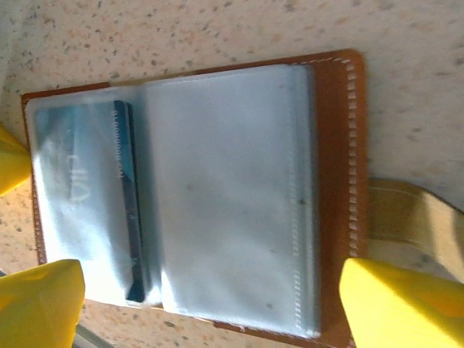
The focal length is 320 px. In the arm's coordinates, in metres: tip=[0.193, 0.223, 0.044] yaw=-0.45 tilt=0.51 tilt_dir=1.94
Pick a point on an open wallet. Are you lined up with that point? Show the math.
Open wallet: at (222, 203)
Going straight down, the gripper lands at: (237, 245)
Gap right in the image ≈ -0.006 m
Gap up in the image ≈ 0.015 m
Image right, in the arm's axes = (cos(yaw), sin(yaw)) = (cos(-0.45), sin(-0.45)) = (0.900, -0.435)
Image up, in the arm's axes = (-sin(yaw), cos(yaw)) = (0.435, 0.900)
Move = gap right × image right + gap up × image up = -0.006 × (0.900, -0.435) + 0.015 × (0.435, 0.900) = (0.001, 0.016) m
New position = tip + move = (0.193, 0.223) + (0.001, 0.016) = (0.194, 0.239) m
Distance to move = √(0.001² + 0.016²) = 0.016 m
Lined up (within 0.02 m)? 0.016 < 0.02, so yes
